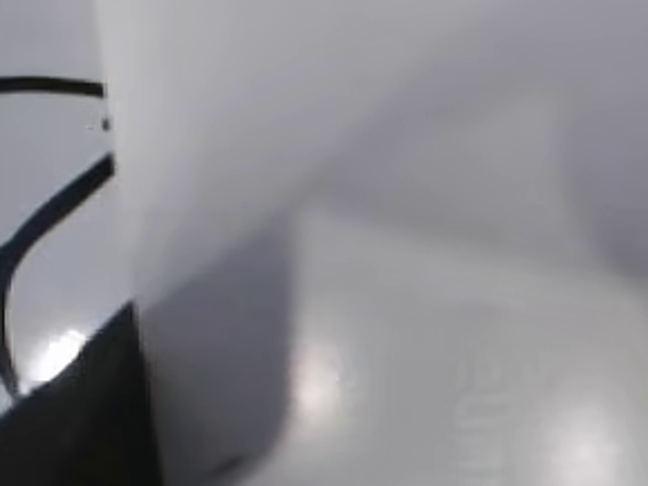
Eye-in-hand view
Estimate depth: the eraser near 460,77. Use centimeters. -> 9.4 cm
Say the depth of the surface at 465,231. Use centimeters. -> 9.9 cm
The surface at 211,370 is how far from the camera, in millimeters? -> 107 mm
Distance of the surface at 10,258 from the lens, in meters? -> 0.134 m
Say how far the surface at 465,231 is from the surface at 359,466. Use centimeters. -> 2.7 cm
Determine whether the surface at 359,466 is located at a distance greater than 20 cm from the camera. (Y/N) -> N
